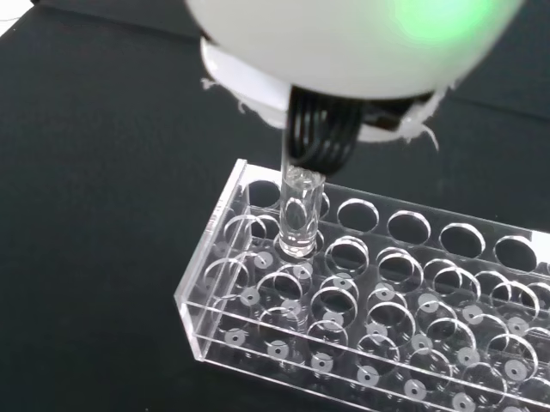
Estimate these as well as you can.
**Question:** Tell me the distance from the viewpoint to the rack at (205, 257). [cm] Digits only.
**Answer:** 23

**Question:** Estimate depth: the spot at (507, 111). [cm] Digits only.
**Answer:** 38

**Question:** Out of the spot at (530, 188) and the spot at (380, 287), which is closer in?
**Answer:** spot at (380, 287)

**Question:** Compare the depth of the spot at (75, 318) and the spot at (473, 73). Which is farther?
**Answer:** spot at (473, 73)

